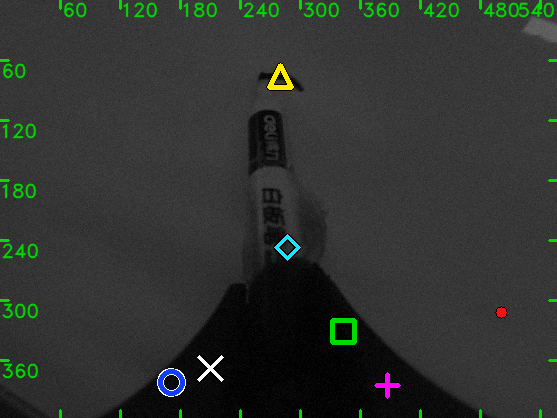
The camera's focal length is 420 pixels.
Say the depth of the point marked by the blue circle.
7.1 cm
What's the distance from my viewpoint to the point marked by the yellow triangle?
23.1 cm
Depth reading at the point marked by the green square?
8.7 cm
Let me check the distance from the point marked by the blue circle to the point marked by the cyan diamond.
6.8 cm
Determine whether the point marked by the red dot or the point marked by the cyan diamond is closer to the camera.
the point marked by the cyan diamond
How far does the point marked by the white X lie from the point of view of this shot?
7.6 cm
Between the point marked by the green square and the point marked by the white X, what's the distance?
2.8 cm
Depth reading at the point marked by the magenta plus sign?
6.9 cm
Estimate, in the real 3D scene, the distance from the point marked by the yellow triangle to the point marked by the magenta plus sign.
18.9 cm
